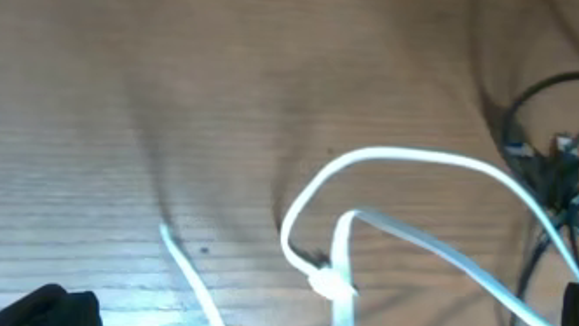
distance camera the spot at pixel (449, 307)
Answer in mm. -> 353 mm.
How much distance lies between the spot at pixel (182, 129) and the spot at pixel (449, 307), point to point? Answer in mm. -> 197 mm.
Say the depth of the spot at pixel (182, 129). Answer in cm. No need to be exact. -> 28 cm.
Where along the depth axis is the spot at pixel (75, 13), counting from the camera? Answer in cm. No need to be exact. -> 26 cm.
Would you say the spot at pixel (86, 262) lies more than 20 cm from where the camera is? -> Yes.
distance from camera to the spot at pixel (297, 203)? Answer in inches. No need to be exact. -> 12 in.
